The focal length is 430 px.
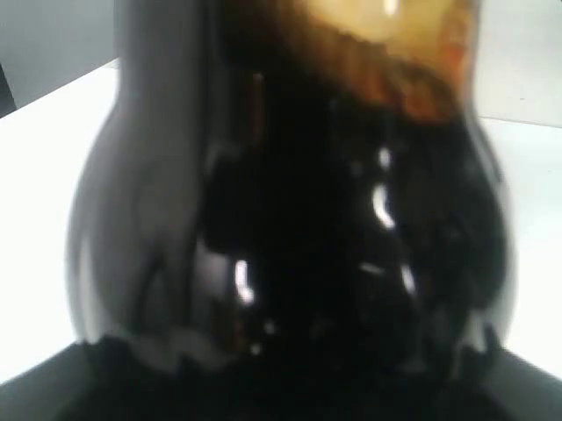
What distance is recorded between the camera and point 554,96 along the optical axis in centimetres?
41.4

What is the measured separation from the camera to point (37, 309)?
0.759 ft

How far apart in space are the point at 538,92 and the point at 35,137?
45.9 cm

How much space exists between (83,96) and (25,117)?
2.18 inches

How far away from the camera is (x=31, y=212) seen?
0.292 meters

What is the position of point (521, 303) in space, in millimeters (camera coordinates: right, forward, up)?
(130, 234, -61)

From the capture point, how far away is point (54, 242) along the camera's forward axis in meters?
0.270

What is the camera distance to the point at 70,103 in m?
0.413

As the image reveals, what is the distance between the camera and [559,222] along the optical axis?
284 millimetres

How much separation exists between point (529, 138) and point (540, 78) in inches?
3.22

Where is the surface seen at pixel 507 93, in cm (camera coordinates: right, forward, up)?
(22.4, 42.9, 9.6)

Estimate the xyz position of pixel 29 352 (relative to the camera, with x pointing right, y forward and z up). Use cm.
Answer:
(-12.1, 21.2, -7.8)

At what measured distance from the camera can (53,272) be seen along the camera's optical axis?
9.90 inches

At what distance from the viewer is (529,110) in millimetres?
421

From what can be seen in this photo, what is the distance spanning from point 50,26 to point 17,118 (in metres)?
0.390

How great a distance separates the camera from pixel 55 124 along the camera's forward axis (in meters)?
0.384

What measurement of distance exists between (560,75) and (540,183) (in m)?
0.153
